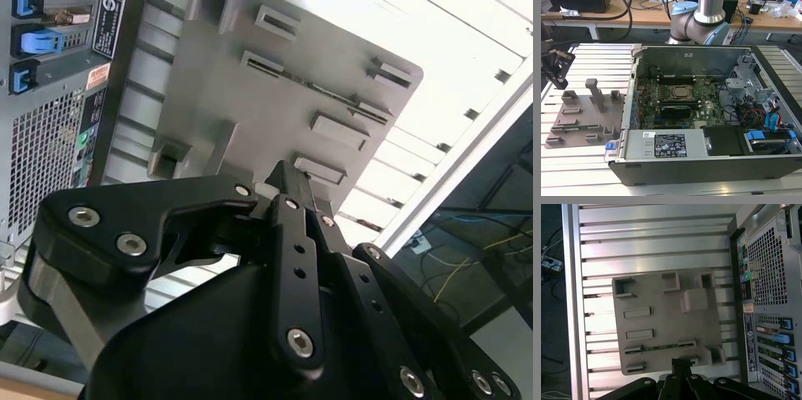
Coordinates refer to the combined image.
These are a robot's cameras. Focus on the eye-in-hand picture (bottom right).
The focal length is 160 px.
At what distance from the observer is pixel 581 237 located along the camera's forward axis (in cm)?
35.0

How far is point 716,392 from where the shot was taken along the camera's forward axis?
3.80 inches

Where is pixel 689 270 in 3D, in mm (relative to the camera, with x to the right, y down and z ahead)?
(40, -73, 348)

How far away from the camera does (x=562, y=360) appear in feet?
3.742

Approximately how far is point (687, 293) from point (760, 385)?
0.856ft

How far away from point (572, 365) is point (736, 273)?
397mm

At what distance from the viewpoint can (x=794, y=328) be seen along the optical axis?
0.201 metres

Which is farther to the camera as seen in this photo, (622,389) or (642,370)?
(642,370)

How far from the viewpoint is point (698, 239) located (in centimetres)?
35.6

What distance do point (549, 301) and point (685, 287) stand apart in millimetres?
1210

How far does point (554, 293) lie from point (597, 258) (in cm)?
105.0

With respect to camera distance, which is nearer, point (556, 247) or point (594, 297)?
point (594, 297)

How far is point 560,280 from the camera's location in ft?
3.798

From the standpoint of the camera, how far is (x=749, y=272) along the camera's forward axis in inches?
11.72

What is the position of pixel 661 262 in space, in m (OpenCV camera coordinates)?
(-0.020, -0.092, 0.352)

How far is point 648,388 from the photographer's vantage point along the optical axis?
9.5 centimetres

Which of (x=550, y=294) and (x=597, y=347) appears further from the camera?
(x=550, y=294)
